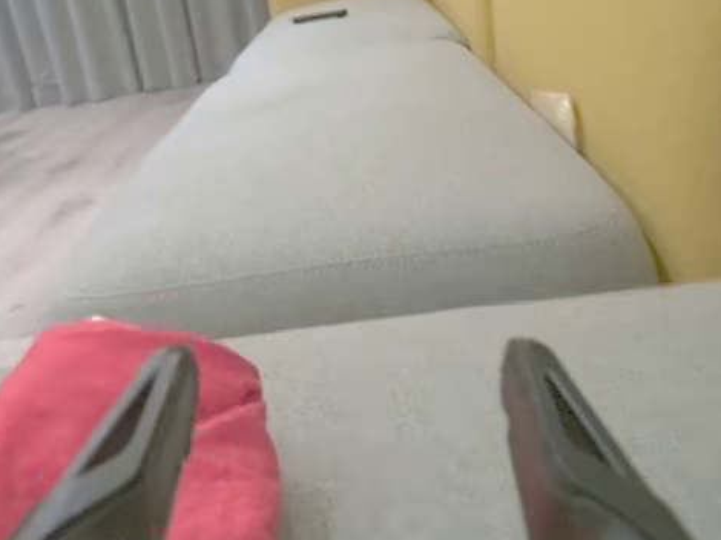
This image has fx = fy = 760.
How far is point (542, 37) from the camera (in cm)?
109.3
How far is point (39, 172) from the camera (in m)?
2.544
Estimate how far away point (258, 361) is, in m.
0.428
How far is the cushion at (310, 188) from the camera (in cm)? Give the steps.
Real size ≈ 50.0 cm
Edges: (100, 214), (578, 157)
Apparent size = sqrt((578 - 100)^2 + (214 - 157)^2) = 481 px
Distance = focal length * real size / apparent size = 760 * 50.0 / 481 = 79.0 cm
